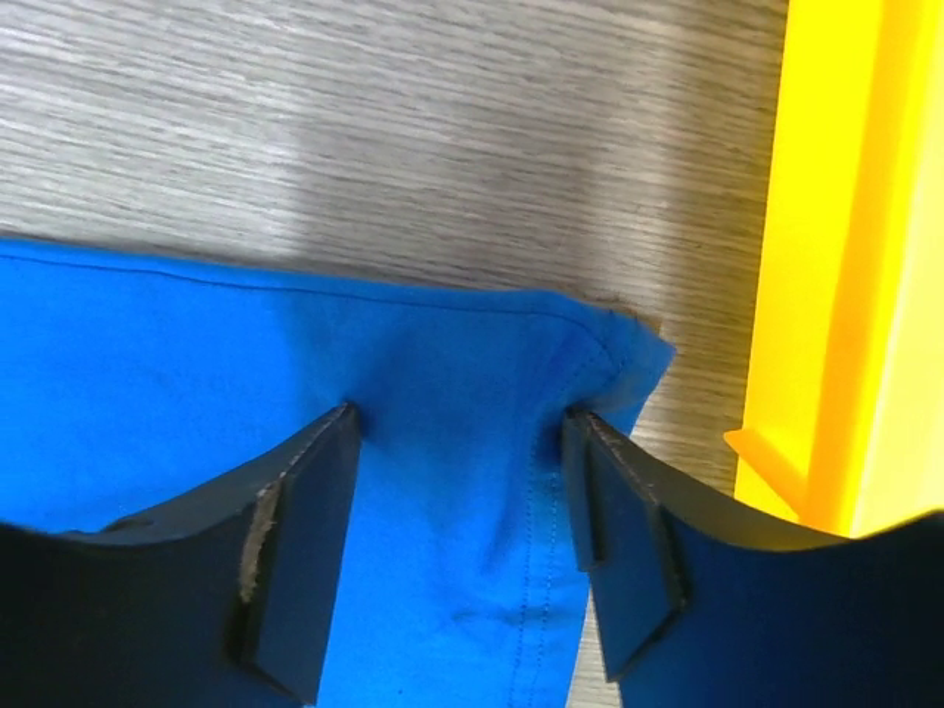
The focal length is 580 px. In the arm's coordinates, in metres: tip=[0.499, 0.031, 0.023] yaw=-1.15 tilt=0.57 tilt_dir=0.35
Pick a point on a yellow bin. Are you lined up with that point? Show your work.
Yellow bin: pixel (837, 443)
Spot straight below the gripper: (463, 423)
Offset right in the picture ≈ 0.062 m
Offset up in the picture ≈ 0.019 m, after correcting for the viewing angle (in raw pixels, the point is below the landing spot)
Picture right, in the arm's axes = (cos(yaw), sin(yaw)) = (cos(-1.15), sin(-1.15)) = (0.408, -0.913)
Picture up, in the arm's axes = (-sin(yaw), cos(yaw)) = (0.913, 0.408)
Move = offset right × picture right + offset up × picture up = 0.062 × (0.408, -0.913) + 0.019 × (0.913, 0.408) = (0.043, -0.049) m
Goal = tip + move = (0.499, 0.031) + (0.043, -0.049) = (0.542, -0.018) m
Distance to move = √(0.043² + (-0.049)²) = 0.065 m
Lined up (within 0.02 m)? 0.065 ≥ 0.02, so no
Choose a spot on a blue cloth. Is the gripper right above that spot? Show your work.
Blue cloth: pixel (155, 372)
Spot straight below the gripper: (463, 423)
Offset right in the picture ≈ -0.075 m
Offset up in the picture ≈ 0.015 m
Picture right, in the arm's axes = (cos(yaw), sin(yaw)) = (cos(-1.15), sin(-1.15)) = (0.408, -0.913)
Picture up, in the arm's axes = (-sin(yaw), cos(yaw)) = (0.913, 0.408)
Move = offset right × picture right + offset up × picture up = -0.075 × (0.408, -0.913) + 0.015 × (0.913, 0.408) = (-0.017, 0.075) m
Goal = tip + move = (0.499, 0.031) + (-0.017, 0.075) = (0.482, 0.106) m
Distance to move = √((-0.017)² + 0.075²) = 0.077 m
Lined up (within 0.02 m)? 0.077 ≥ 0.02, so no
